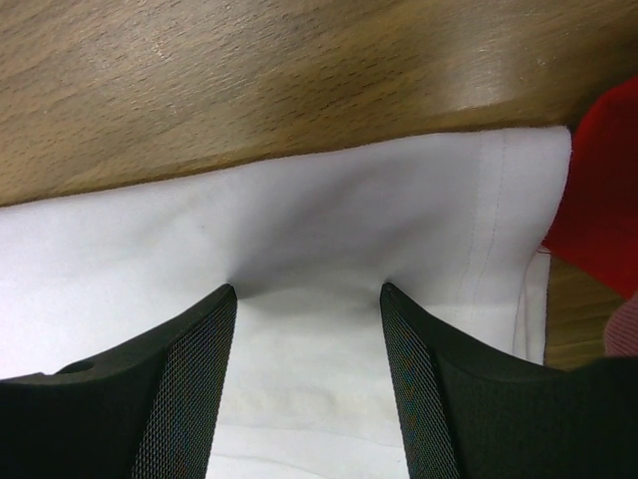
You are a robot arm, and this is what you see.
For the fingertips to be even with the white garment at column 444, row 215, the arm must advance 0.9 cm.
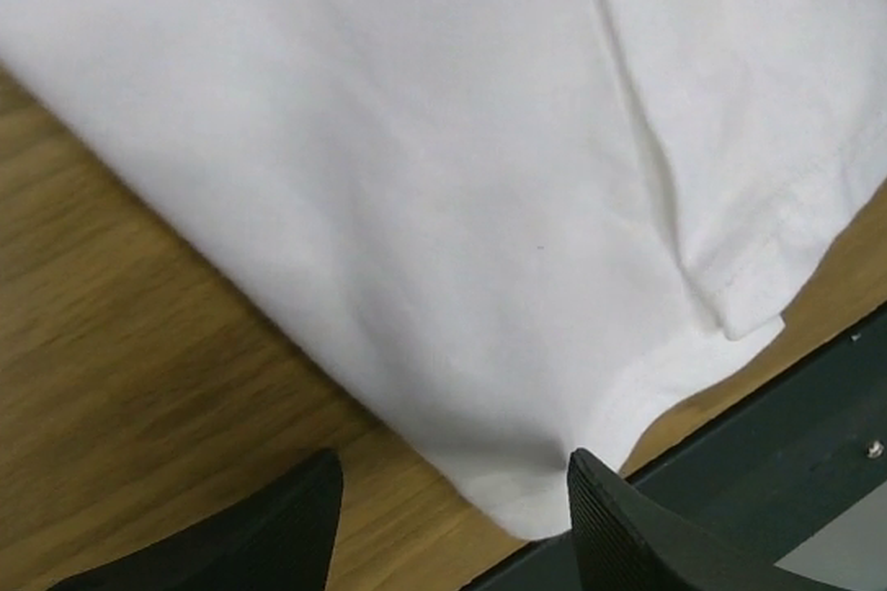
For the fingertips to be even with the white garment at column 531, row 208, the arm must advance 2.7 cm.
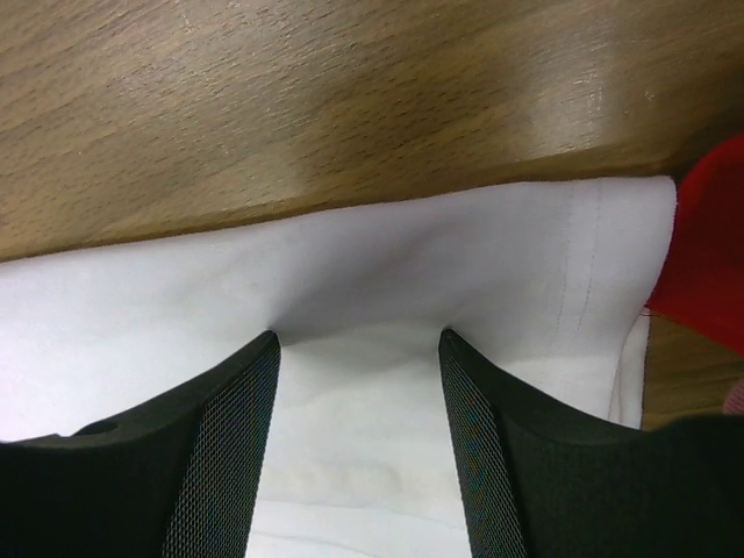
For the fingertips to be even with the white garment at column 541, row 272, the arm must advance 0.5 cm.
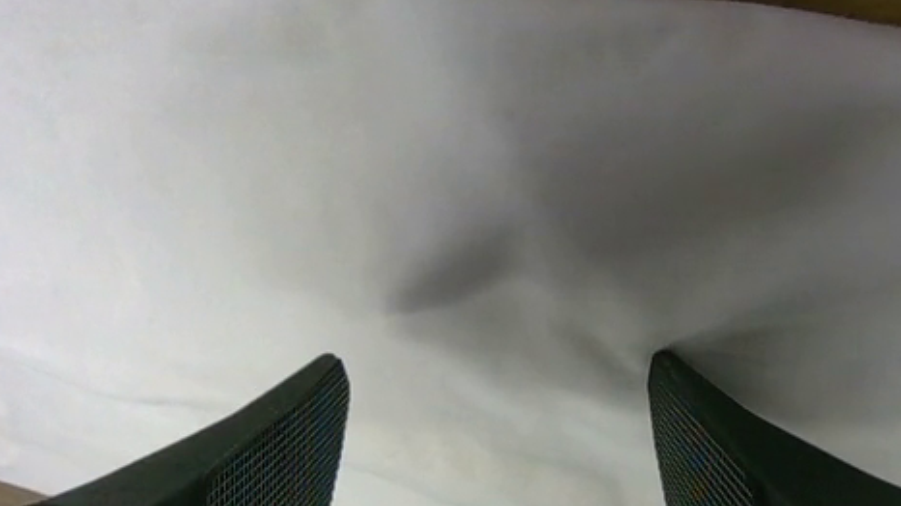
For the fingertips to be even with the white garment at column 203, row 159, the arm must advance 3.4 cm.
